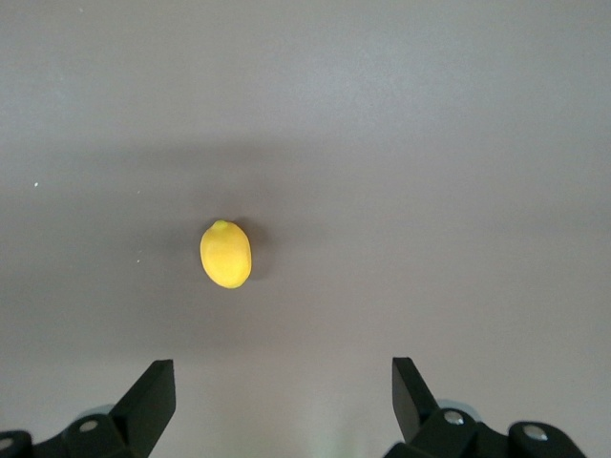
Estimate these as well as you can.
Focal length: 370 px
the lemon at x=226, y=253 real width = 65 mm
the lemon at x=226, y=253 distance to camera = 454 mm
